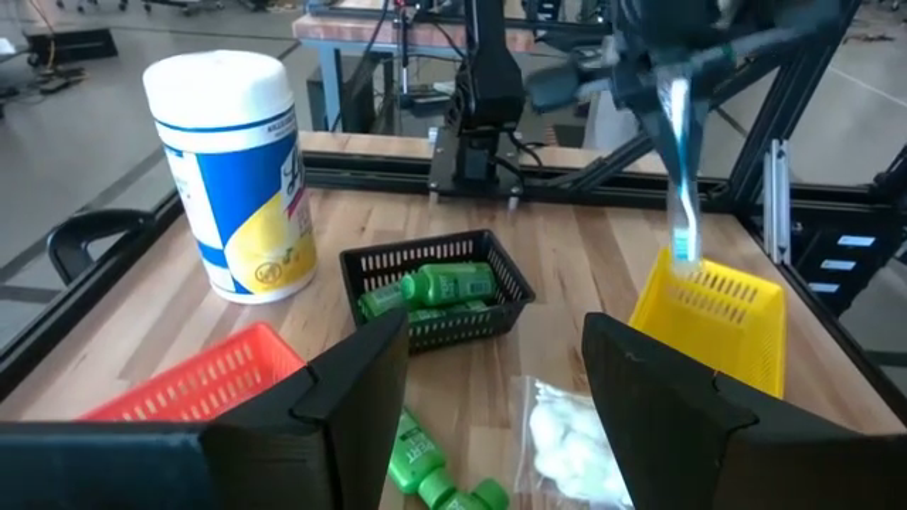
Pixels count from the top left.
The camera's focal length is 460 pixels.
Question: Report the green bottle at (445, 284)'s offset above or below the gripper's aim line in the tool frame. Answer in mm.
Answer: down by 109

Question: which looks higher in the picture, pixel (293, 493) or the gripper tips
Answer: The gripper tips.

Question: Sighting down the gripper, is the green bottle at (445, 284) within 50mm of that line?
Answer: No.

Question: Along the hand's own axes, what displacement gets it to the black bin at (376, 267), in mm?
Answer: left by 90, down by 105, forward by 322

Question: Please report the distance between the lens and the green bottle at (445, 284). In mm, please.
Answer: 418

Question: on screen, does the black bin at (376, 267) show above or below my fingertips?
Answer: Above.

